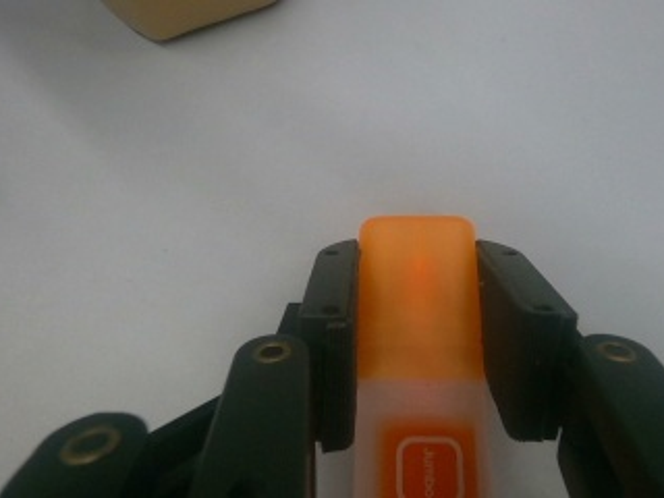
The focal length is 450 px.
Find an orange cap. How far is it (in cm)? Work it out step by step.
Location: (418, 266)
Edge pixels: (420, 216), (420, 378)
Apparent span = 378 - 216 = 162 px
Real span ≈ 3.0 cm
Distance = focal length · real span / apparent span = 450 · 3.0 / 162 = 8.3 cm
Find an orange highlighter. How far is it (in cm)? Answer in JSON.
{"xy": [420, 438], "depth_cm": 7.4}
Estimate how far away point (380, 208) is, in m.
0.123
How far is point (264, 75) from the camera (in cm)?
14.1
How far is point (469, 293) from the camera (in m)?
0.082
